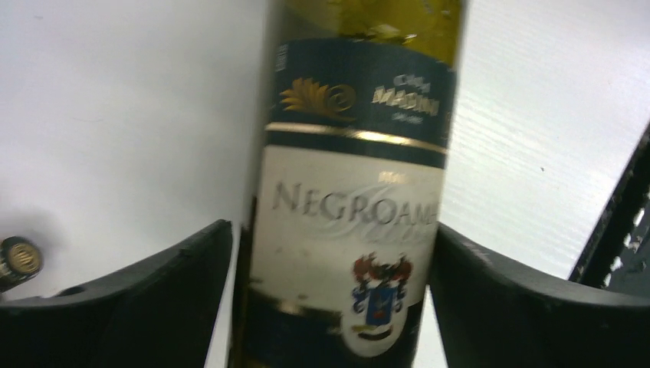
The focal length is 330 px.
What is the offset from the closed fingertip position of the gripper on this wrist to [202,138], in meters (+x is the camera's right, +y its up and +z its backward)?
(-0.080, 0.049, -0.063)

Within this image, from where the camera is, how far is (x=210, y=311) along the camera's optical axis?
12.0 cm

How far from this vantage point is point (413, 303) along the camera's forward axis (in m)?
0.109

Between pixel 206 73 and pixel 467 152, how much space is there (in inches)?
6.83

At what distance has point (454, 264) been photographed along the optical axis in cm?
10.9

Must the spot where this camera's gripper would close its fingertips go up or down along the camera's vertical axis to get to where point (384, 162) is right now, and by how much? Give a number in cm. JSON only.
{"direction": "up", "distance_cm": 2.5}

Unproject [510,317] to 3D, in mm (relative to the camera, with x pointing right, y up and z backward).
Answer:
(42, -31, -76)

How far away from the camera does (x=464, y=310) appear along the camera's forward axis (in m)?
0.102

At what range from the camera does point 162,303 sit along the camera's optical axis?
8.6 cm

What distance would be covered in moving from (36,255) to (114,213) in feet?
0.154

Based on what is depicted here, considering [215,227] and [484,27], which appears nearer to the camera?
[215,227]

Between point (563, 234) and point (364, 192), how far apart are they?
0.634 feet

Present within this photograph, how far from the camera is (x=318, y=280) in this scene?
0.317 ft

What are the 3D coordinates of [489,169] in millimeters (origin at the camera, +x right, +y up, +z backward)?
(103, 10, -214)

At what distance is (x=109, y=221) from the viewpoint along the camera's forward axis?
0.718ft

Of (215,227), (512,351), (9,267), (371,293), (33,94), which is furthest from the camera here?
(33,94)

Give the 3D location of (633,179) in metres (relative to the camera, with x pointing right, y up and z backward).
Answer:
(0.200, 0.004, -0.216)

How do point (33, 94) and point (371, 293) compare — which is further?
point (33, 94)

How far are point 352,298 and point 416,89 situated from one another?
0.065 m

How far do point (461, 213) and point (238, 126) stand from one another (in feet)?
0.511

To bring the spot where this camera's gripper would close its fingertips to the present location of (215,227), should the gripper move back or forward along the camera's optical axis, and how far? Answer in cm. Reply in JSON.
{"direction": "back", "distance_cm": 1.9}

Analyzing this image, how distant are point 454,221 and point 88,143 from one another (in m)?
0.245

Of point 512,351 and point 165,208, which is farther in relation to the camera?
point 165,208

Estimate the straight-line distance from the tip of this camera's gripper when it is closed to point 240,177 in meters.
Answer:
0.090

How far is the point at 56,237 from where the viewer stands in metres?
0.220

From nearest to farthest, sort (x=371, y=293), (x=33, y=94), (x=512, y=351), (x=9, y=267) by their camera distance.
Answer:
(x=512, y=351)
(x=371, y=293)
(x=9, y=267)
(x=33, y=94)

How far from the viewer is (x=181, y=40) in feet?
0.674
